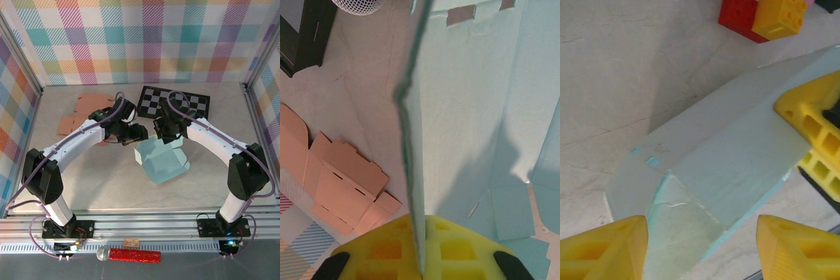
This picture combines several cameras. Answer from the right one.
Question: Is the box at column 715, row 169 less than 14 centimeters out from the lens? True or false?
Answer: True

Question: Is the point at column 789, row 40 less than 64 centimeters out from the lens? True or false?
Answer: True

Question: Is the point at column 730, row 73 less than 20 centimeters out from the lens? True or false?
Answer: False

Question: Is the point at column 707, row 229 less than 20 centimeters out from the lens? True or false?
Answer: True

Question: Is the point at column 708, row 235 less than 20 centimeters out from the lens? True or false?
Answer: True

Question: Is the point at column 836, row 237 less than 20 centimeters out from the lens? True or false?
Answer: True

